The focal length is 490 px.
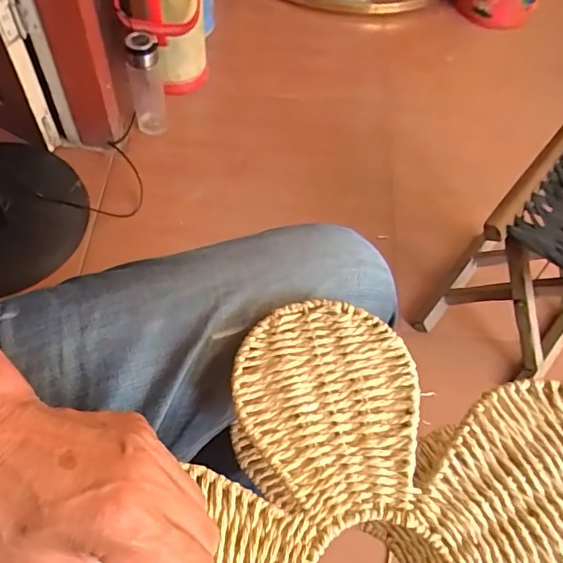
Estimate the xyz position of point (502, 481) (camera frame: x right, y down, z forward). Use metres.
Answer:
(0.126, 0.118, 0.279)

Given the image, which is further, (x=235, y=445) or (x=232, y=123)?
(x=232, y=123)

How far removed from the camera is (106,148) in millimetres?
1038

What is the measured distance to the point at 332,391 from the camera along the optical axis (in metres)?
0.302

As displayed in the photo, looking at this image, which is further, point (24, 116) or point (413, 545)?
point (24, 116)

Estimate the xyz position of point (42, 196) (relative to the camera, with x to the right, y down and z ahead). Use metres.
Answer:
(-0.467, -0.158, 0.934)

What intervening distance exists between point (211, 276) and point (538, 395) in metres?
0.227

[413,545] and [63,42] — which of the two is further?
[63,42]

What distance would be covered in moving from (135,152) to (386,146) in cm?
56.5

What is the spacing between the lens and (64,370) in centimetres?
32.7

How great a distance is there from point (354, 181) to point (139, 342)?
0.896 metres

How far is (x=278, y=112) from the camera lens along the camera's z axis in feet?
3.814

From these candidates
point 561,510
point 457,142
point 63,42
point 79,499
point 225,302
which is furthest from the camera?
point 457,142

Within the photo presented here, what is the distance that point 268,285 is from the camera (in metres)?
0.345

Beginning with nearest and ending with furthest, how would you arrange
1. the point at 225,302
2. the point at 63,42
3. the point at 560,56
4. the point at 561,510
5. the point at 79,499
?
the point at 79,499 → the point at 561,510 → the point at 225,302 → the point at 63,42 → the point at 560,56

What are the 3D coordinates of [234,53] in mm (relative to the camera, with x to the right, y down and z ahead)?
(-117, -507, 1191)

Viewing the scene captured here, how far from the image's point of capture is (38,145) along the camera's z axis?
1.037 meters

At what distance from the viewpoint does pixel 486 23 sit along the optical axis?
4.621ft

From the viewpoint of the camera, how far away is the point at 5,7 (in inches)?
32.27

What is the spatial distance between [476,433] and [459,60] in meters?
1.255

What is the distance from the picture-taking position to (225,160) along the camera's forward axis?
3.465ft

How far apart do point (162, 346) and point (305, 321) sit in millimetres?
103

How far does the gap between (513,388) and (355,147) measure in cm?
95.9
